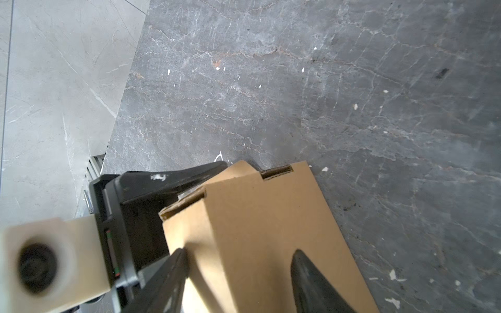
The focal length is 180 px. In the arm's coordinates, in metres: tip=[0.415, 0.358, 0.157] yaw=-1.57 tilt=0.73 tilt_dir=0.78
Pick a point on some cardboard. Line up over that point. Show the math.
Cardboard: at (253, 215)
Going straight down, the gripper lands at: (238, 257)
Gap right in the picture ≈ 0.004 m
Gap up in the picture ≈ 0.019 m
Picture right, in the arm's axes = (cos(yaw), sin(yaw)) = (cos(-1.57), sin(-1.57)) = (0.001, -1.000)
Picture up, in the arm's axes = (-sin(yaw), cos(yaw)) = (1.000, 0.001)
Move = gap right × picture right + gap up × picture up = 0.004 × (0.001, -1.000) + 0.019 × (1.000, 0.001) = (0.019, -0.004) m
Target = tip + move = (0.415, 0.358) + (0.019, -0.004) = (0.434, 0.354) m
Length of the move = √(0.019² + (-0.004)²) = 0.019 m
Lined up already (within 0.02 m)? 0.019 < 0.02, so yes
